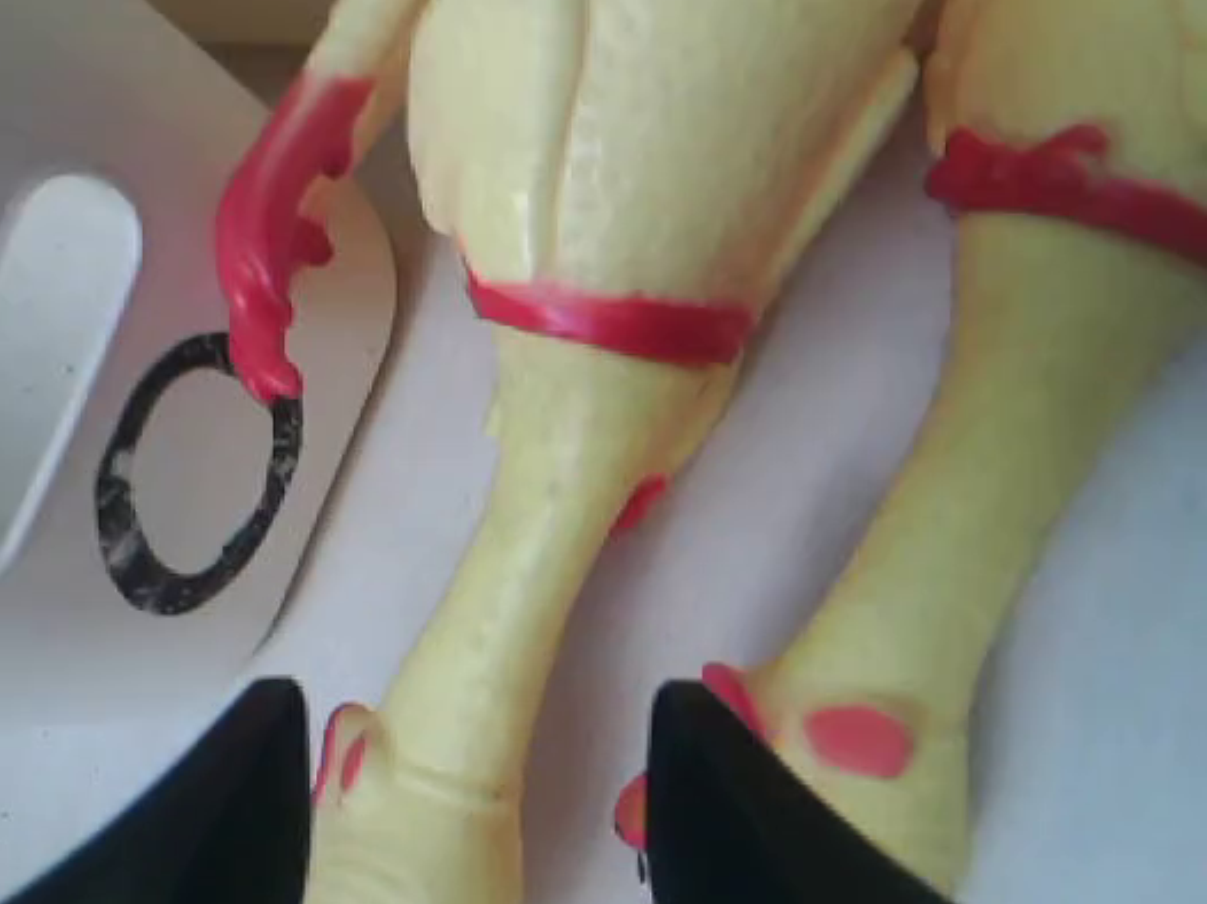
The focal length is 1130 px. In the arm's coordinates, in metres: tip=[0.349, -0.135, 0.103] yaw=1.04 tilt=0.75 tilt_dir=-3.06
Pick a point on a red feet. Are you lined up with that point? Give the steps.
Red feet: at (267, 239)
Going straight down, the gripper lands at: (774, 742)
Offset right in the image ≈ -0.056 m
Offset up in the image ≈ 0.082 m
Image right, in the arm's axes = (cos(yaw), sin(yaw)) = (cos(1.04), sin(1.04)) = (0.506, 0.862)
Image up, in the arm's axes = (-sin(yaw), cos(yaw)) = (-0.862, 0.506)
Move = offset right × image right + offset up × image up = -0.056 × (0.506, 0.862) + 0.082 × (-0.862, 0.506) = (-0.099, -0.007) m
Goal = tip + move = (0.349, -0.135) + (-0.099, -0.007) = (0.250, -0.142) m
Distance to move = √((-0.099)² + (-0.007)²) = 0.099 m
Lined up (within 0.02 m)? 0.099 ≥ 0.02, so no
